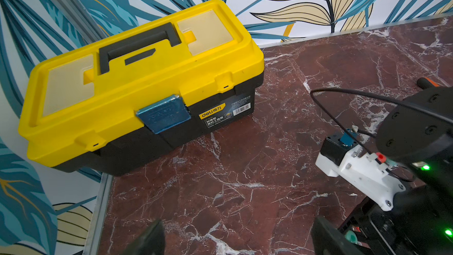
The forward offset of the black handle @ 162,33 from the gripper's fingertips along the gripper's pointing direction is 26.8 cm.
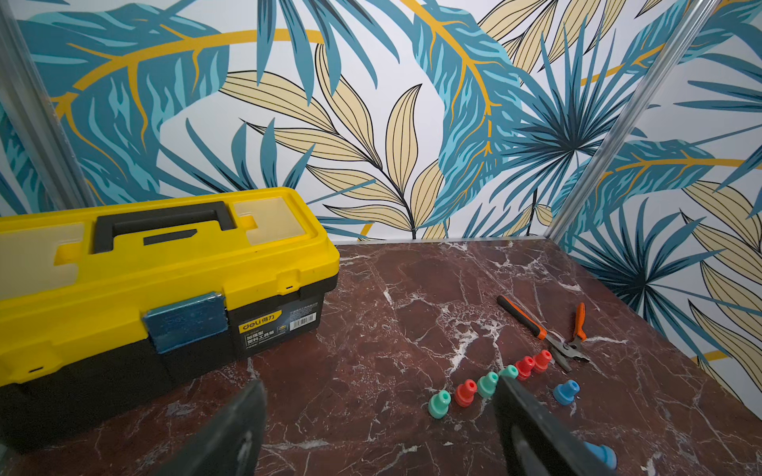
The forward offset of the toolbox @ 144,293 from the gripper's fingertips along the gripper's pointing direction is 13.6 cm.
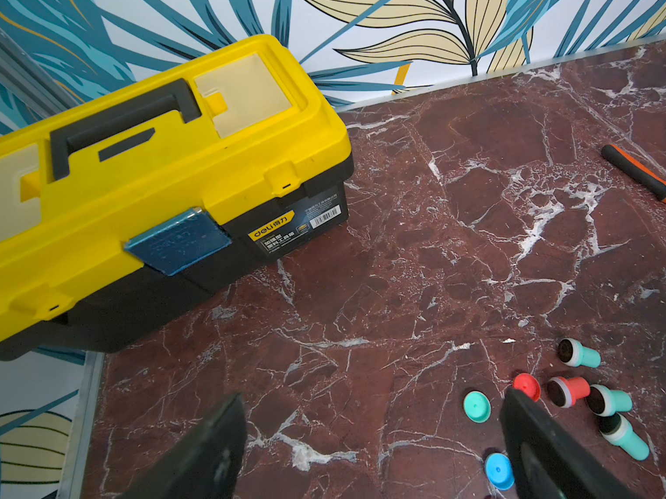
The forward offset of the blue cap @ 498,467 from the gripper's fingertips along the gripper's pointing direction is 9.7 cm.
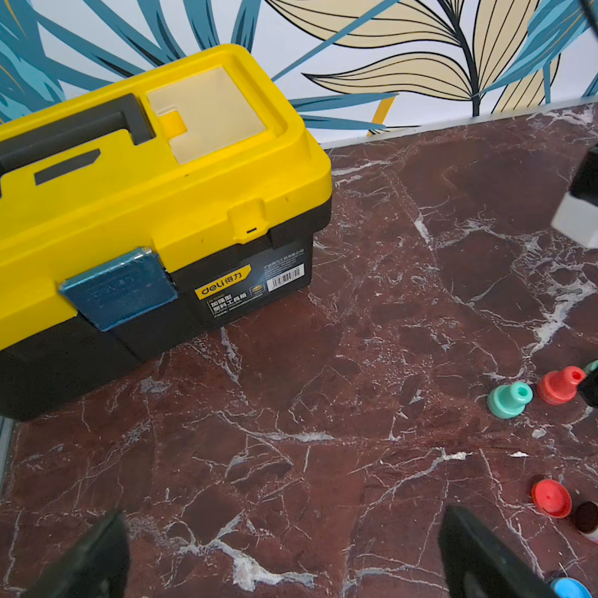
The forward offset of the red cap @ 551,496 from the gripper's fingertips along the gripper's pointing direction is 14.0 cm.
